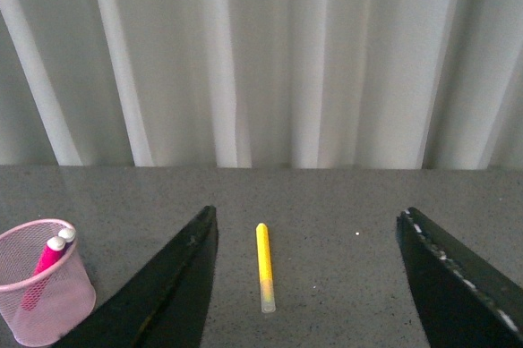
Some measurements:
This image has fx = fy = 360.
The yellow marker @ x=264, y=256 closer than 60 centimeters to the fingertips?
yep
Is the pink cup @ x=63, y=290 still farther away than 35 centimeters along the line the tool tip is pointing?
nope
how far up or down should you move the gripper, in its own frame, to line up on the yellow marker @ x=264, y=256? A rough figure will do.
29 centimeters down
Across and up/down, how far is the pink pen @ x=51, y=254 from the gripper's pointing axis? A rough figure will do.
21 centimeters to the left; 19 centimeters down
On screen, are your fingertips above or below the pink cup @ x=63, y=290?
above
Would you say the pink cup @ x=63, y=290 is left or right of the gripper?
left
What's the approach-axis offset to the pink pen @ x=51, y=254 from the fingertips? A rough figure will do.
15 centimeters
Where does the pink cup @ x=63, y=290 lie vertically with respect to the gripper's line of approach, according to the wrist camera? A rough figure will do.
24 centimeters down
